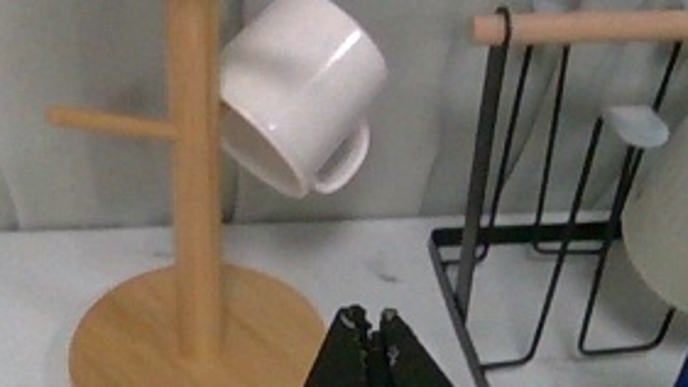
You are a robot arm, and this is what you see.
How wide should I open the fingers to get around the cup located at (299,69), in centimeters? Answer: 8.6cm
